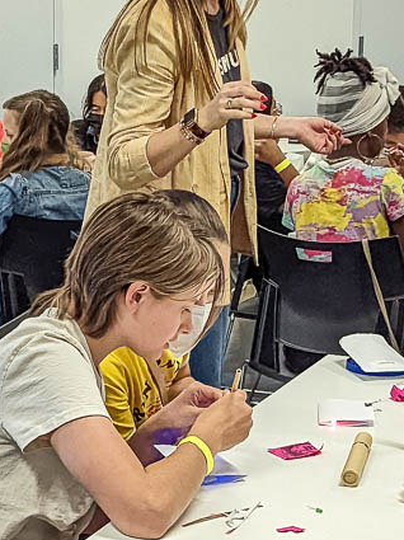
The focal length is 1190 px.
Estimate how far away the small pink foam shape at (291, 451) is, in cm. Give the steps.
Edge pixels: (275, 456), (322, 448)
True size ≈ 7.7 cm
Apparent size = √((322 - 275)² + (456 - 448)²) = 48 px
Distance from the camera = focal length · true size / apparent size = 1190 · 7.7 / 48 = 190.9 cm
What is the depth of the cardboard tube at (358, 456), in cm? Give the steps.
Edge pixels: (366, 432), (346, 487)
True size ≈ 8.9 cm
Apparent size = √((366 - 346)² + (487 - 432)²) = 59 px
Distance from the camera = focal length · true size / apparent size = 1190 · 8.9 / 59 = 179.5 cm
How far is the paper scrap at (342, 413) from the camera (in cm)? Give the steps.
Edge pixels: (317, 413), (374, 413)
True size ≈ 9.9 cm
Apparent size = 374 - 317 = 57 px
Distance from the camera = focal length · true size / apparent size = 1190 · 9.9 / 57 = 206.7 cm
